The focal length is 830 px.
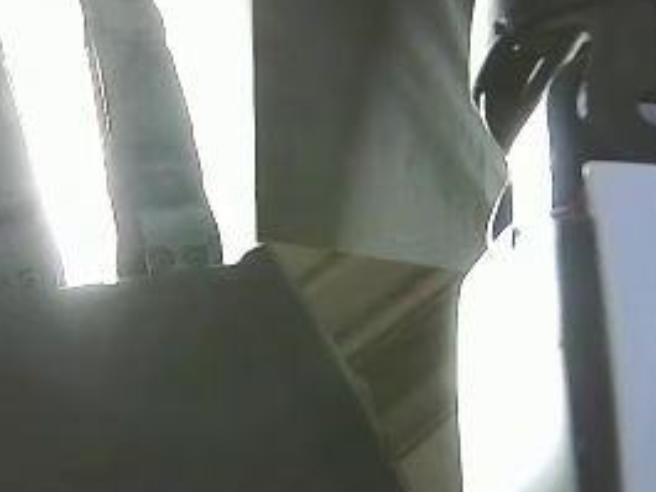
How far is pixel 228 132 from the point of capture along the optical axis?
538 millimetres

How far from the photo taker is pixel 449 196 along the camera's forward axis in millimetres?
608

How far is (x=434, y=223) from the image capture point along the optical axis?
24.47 inches

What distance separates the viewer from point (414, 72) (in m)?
0.56
